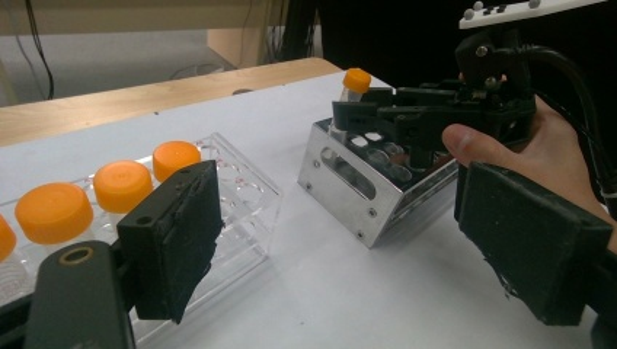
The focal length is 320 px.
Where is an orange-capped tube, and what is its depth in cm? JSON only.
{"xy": [176, 154], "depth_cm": 14.3}
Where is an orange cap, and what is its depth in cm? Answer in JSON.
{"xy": [54, 214], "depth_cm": 10.8}
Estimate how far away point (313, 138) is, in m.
0.290
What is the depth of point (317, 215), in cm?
30.1
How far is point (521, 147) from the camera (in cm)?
20.1
